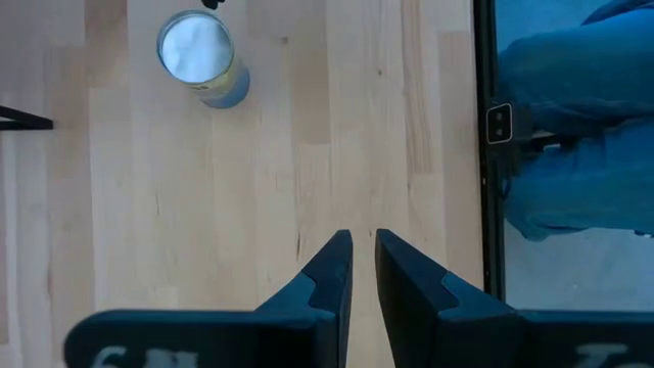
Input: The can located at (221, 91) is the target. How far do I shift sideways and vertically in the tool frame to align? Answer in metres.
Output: It's 0.120 metres to the left and 0.033 metres up.
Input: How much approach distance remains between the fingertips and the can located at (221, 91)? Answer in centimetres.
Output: About 24.8 centimetres.
